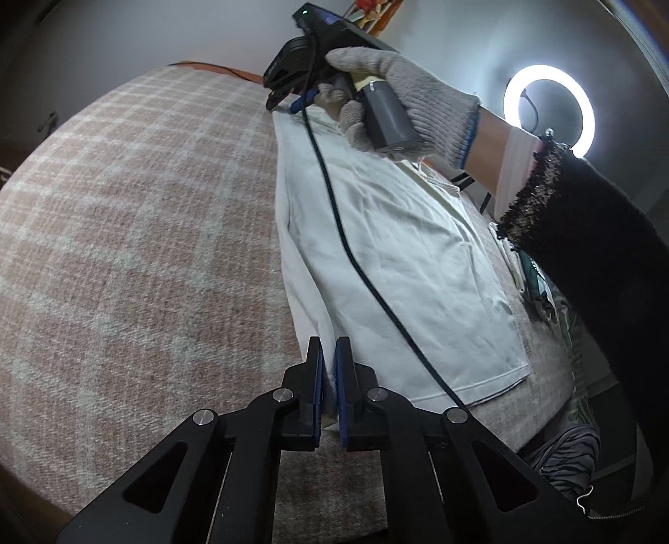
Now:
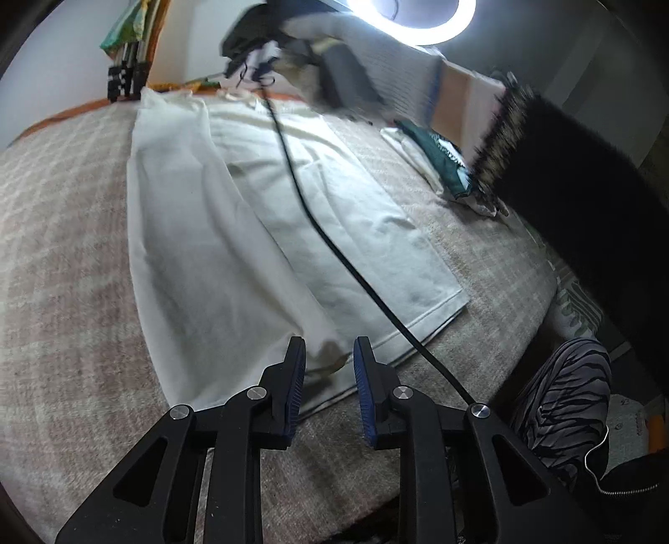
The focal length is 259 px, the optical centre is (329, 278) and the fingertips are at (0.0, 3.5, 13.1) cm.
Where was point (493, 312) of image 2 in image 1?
[538, 387]
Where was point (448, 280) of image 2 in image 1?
[522, 355]
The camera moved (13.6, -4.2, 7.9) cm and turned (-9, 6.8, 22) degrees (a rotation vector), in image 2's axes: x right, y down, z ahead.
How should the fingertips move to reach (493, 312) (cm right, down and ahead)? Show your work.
Match in image 1: (538, 387)
Lens distortion: too large to triangulate
Depth ≈ 25.6 cm
Right of the camera ≈ 19.2 cm
Down from the camera ≈ 4.0 cm
Offset = (right, down, depth) - fingertips = (19.2, 4.0, 25.6) - (0.0, 3.5, 13.1) = (19.2, 0.5, 12.5) cm
Between the fingers? no
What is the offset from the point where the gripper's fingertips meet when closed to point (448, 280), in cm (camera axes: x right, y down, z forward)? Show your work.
Match in image 1: (522, 355)
Lens distortion: too large to triangulate
Depth ≈ 24.8 cm
Right of the camera ≈ 12.3 cm
Down from the camera ≈ 0.2 cm
Offset = (right, down, depth) - fingertips = (12.3, 0.2, 24.8) - (0.0, 3.5, 13.1) = (12.3, -3.3, 11.7) cm
Between the fingers? no
